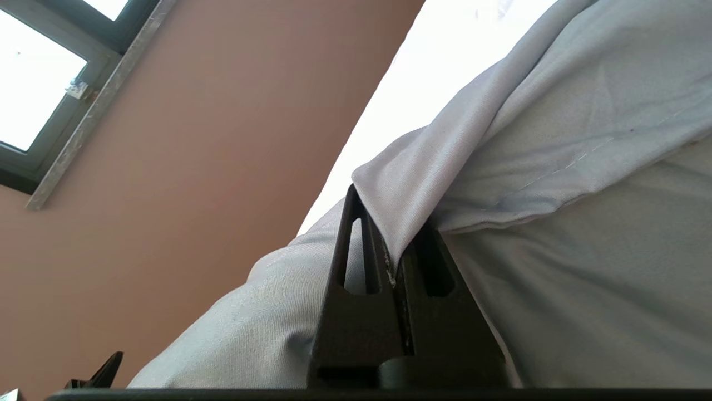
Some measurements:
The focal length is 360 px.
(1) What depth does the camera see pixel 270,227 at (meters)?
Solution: 1.790 m
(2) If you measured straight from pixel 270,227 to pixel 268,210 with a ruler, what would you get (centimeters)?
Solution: 8.8 cm
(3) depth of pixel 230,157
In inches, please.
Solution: 63.2 in
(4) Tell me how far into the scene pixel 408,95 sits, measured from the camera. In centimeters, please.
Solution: 89.5 cm
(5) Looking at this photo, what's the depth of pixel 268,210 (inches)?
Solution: 69.7 in
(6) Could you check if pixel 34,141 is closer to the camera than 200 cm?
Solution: yes
